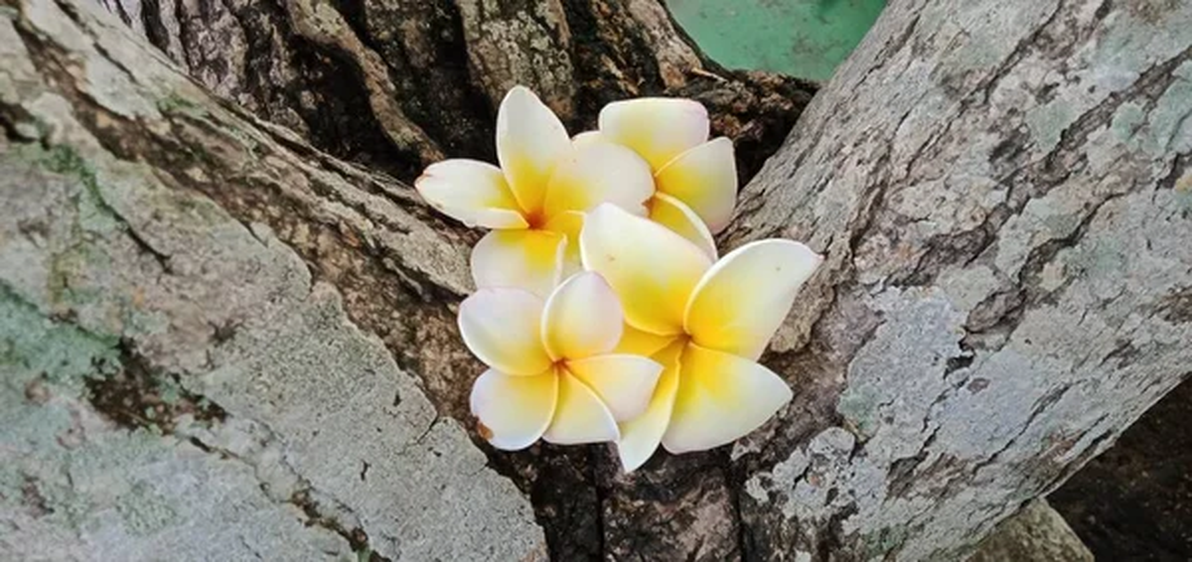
[request] open gripper how much for the white petal at <749, 296>? Reply in plain English.
[reply] roughly 1.1 in
[request] Tell me how wide the bunch of flowers is. Reply in plain English.
[reply] Around 5.1 in, I'd say.
[request] Width across the frangipani flower at <696, 328>, please. Reply in plain English.
[reply] 2.8 in, roughly.
[request] How much distance separates the camera from the frangipani flower at <696, 328>? Reply in plain English.
[reply] The frangipani flower at <696, 328> sits about 23.2 in away.
[request] What length does the white petal at <749, 296> have? Reply in plain English.
[reply] Roughly 1.8 in.
